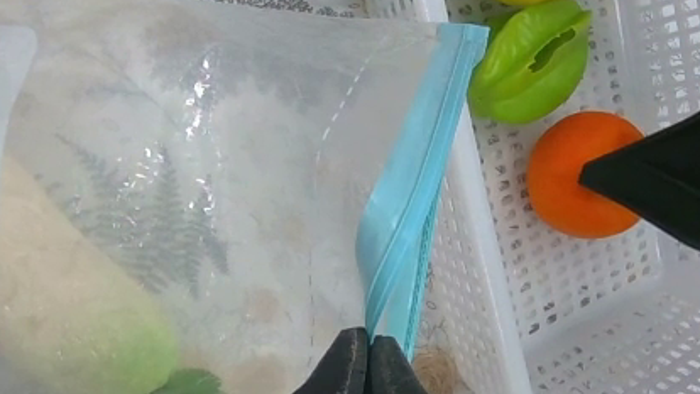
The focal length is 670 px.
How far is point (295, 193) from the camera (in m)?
0.335
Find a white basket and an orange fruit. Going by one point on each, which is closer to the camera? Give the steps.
White basket: at (611, 350), depth ≈ 42.4 cm
Orange fruit: at (584, 136), depth ≈ 36.8 cm
Depths: 36.8 < 42.4
Closer: orange fruit
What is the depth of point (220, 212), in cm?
31.8
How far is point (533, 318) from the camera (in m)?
0.426
